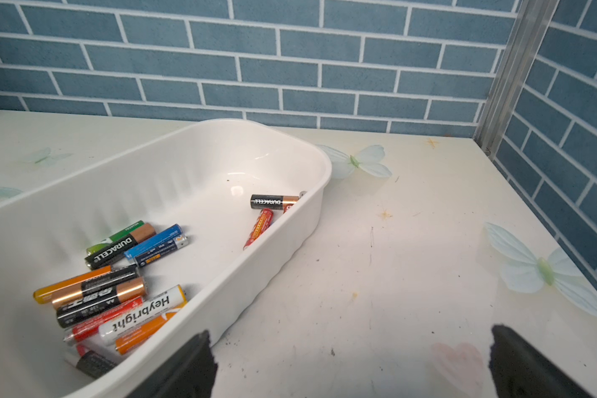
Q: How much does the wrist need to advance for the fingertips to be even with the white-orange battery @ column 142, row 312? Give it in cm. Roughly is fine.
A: 7cm.
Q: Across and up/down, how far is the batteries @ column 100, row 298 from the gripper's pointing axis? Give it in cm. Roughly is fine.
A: Move the gripper 17cm to the left and 7cm down.
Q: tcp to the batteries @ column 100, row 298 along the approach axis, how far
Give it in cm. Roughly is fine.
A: The batteries @ column 100, row 298 is 8cm ahead.
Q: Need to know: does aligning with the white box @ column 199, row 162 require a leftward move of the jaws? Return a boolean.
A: true
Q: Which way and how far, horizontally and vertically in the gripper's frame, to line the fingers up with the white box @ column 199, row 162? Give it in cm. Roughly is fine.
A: The alignment correction needed for the white box @ column 199, row 162 in the gripper frame is 16cm to the left and 4cm down.
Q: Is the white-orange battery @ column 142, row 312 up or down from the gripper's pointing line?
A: Move down.
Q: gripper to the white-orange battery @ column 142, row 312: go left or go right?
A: Left, I think.
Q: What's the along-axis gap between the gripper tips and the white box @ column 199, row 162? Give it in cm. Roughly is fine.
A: Close to 23cm.
